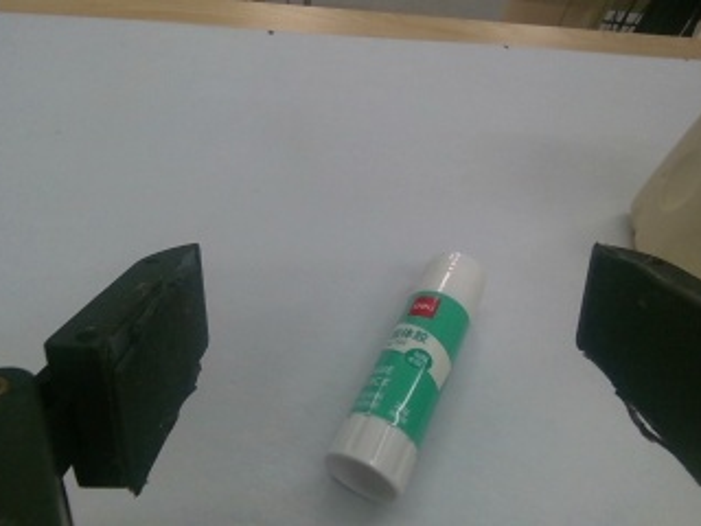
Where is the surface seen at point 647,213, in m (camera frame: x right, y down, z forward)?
(0.152, -0.025, 0.245)

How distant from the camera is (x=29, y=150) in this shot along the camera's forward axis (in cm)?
22.5

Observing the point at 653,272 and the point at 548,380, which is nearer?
the point at 653,272

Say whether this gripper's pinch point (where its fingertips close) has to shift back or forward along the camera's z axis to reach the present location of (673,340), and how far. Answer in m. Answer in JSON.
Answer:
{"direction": "back", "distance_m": 0.035}

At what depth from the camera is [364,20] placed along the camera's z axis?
1.447 ft

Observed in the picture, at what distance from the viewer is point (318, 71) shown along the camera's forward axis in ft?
1.064

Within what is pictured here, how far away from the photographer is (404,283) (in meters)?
0.211

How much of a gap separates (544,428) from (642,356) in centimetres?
10.5

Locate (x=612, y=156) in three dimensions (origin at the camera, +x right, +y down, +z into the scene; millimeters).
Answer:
(175, -71, 318)

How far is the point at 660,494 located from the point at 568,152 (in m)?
0.212

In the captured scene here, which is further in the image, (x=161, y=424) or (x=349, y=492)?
(x=349, y=492)

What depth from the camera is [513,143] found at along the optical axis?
30.6 cm

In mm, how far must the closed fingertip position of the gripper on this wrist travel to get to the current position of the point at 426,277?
79

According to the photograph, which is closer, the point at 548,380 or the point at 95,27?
the point at 548,380

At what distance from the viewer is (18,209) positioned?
200mm

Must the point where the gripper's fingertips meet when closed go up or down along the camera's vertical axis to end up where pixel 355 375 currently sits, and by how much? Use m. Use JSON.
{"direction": "down", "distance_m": 0.036}

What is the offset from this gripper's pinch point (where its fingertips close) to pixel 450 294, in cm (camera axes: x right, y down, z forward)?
(2.9, 0.6, 6.6)

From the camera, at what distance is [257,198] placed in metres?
0.230

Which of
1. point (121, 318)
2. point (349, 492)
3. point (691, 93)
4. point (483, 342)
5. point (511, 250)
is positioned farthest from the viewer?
point (691, 93)

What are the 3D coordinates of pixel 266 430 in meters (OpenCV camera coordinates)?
(-0.028, 0.056, 0.158)

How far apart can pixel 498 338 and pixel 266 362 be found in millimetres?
97

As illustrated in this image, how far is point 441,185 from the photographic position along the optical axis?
10.37 inches

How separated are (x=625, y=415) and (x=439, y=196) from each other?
5.24 inches

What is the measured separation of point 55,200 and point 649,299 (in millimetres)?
223

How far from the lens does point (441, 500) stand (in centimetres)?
15.3

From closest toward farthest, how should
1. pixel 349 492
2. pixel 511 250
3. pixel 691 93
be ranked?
pixel 349 492
pixel 511 250
pixel 691 93

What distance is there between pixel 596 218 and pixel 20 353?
28.1 cm
